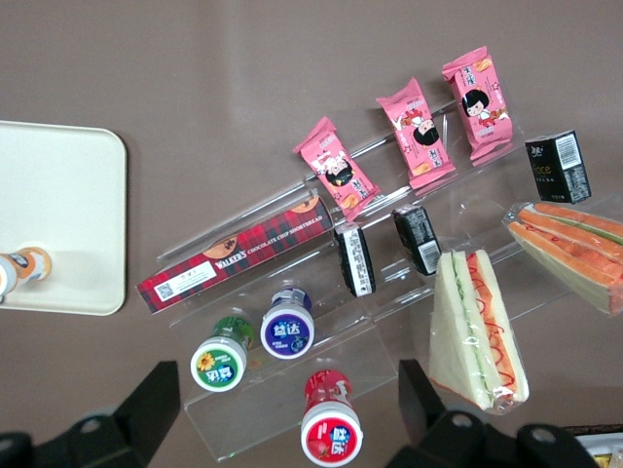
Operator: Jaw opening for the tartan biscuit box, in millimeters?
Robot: Around 40 millimeters
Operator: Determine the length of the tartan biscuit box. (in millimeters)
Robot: Around 237 millimeters
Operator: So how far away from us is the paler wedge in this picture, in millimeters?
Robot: Around 338 millimeters
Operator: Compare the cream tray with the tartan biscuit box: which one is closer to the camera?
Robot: The tartan biscuit box
